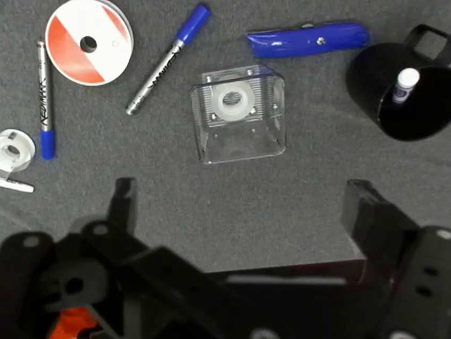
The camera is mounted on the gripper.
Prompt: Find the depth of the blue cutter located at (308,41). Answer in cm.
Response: It's 46.2 cm away.

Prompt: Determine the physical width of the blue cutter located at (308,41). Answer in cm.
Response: I'd put it at 3.6 cm.

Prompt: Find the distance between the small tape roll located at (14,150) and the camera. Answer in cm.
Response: Roughly 57.1 cm from the viewpoint.

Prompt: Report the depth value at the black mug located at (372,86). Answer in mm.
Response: Somewhere near 421 mm.

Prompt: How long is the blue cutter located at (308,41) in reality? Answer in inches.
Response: Maybe 5.3 in.

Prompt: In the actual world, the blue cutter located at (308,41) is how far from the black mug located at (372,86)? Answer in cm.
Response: They're about 9.1 cm apart.

